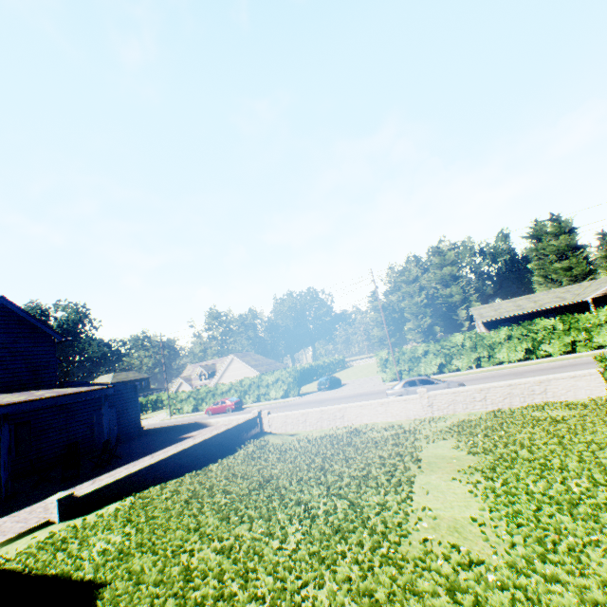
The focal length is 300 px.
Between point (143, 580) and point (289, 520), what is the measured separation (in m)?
2.51

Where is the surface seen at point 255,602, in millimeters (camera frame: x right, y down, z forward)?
(-609, 3803, 3857)

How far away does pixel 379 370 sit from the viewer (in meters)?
33.0

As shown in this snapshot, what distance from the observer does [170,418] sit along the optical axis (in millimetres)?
41656

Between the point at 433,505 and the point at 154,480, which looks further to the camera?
the point at 154,480

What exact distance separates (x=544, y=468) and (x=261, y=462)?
29.2 ft

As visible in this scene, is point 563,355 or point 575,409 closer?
point 575,409

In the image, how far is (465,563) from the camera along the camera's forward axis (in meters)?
3.80

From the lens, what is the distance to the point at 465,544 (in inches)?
169

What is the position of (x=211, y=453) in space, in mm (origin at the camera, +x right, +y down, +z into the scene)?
(-4149, 6814, 13758)

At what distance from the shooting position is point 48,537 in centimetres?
741

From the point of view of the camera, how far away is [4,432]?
11.7 meters

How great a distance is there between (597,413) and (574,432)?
302cm

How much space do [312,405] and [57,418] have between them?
1864 cm

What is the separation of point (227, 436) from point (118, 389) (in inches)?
424

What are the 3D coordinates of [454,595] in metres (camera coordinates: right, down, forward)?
(1.70, 3.28, 3.41)

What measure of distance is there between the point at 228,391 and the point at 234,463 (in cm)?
3066

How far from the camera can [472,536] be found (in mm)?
4453

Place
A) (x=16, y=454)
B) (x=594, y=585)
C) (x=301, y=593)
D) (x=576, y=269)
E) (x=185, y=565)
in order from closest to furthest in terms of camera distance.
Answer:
(x=594, y=585), (x=301, y=593), (x=185, y=565), (x=16, y=454), (x=576, y=269)

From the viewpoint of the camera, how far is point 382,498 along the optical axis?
599cm

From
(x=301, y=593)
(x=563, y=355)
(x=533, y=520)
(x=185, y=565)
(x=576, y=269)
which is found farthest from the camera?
(x=576, y=269)

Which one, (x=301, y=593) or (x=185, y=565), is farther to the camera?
(x=185, y=565)

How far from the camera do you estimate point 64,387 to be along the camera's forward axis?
18.0m
